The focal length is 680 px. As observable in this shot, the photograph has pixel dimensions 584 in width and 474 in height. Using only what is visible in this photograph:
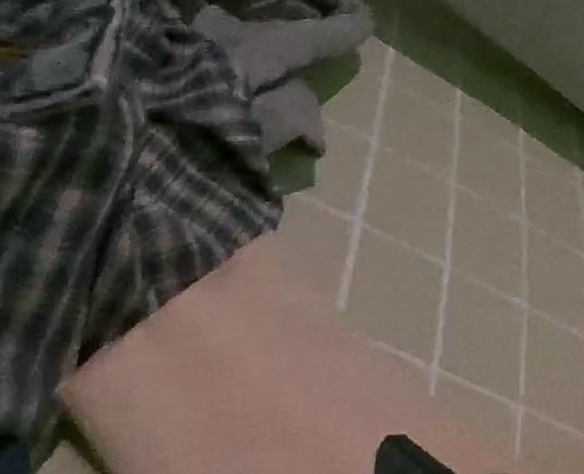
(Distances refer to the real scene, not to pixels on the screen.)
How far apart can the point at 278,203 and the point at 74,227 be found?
3.43 inches

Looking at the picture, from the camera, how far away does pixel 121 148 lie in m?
0.14

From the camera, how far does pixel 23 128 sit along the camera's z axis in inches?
4.96

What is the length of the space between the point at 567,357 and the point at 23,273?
20.8cm

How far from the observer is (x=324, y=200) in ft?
0.82

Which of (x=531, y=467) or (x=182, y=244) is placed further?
(x=531, y=467)

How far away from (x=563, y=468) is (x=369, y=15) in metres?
0.20

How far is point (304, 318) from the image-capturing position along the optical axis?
0.701ft

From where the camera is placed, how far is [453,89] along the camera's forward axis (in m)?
0.33

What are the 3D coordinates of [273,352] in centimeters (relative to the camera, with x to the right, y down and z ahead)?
(-0.5, 3.4, 20.3)

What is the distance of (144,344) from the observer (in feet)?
0.58

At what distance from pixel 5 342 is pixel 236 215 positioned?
8.7 cm

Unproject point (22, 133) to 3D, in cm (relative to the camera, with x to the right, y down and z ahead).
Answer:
(-5.2, -2.1, 12.6)

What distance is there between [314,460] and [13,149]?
0.396 ft

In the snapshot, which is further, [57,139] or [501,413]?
[501,413]

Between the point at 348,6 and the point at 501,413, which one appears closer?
the point at 501,413

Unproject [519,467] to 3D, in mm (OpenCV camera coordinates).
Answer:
(80, 77, 216)

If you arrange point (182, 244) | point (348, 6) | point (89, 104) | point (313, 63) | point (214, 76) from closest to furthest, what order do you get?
point (89, 104)
point (182, 244)
point (214, 76)
point (313, 63)
point (348, 6)

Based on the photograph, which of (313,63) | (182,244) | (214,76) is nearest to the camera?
(182,244)

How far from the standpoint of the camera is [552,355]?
0.25 meters

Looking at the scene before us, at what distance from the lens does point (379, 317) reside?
0.750 feet

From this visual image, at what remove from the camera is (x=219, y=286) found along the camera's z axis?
20.0 cm

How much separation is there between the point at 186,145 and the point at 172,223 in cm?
3.3
